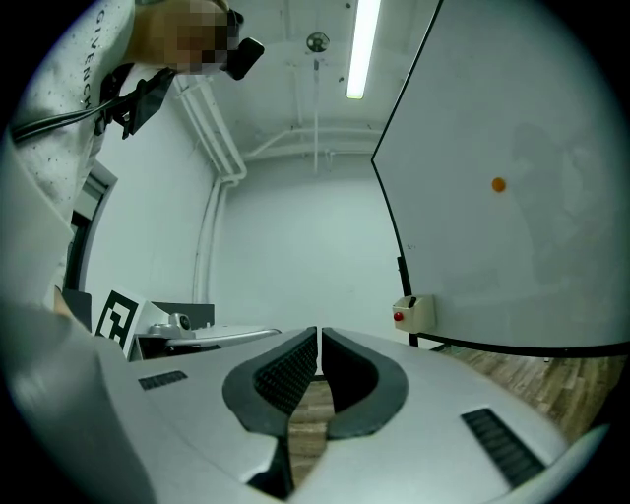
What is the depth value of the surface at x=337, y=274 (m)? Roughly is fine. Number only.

1.95

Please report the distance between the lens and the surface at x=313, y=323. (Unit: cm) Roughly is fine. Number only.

179

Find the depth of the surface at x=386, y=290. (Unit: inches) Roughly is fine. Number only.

74

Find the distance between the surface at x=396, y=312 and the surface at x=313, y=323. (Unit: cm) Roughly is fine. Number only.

149

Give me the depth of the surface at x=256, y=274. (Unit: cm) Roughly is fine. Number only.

196

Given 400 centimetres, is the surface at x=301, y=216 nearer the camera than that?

yes

